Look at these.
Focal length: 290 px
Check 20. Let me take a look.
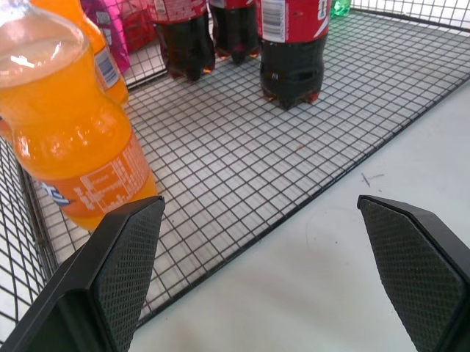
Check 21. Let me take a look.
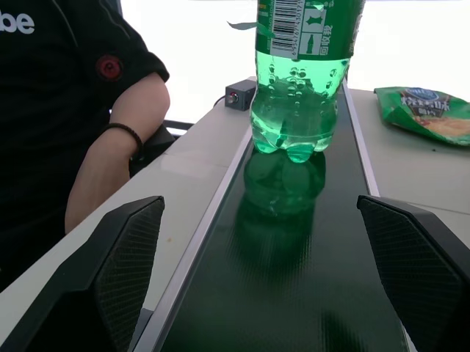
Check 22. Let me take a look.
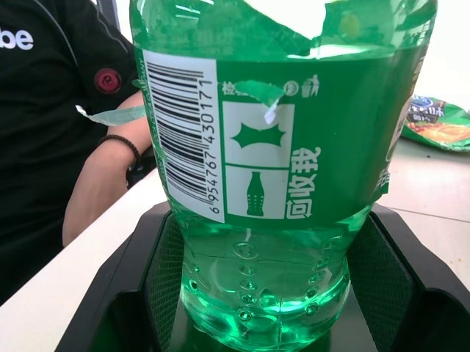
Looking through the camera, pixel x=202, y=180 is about 60 millimetres away.
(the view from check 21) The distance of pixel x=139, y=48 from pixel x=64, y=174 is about 276 millimetres.
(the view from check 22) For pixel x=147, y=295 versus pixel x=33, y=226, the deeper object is pixel x=33, y=226.
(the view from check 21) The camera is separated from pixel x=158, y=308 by 103 millimetres.
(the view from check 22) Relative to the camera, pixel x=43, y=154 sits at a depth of 442 millimetres.
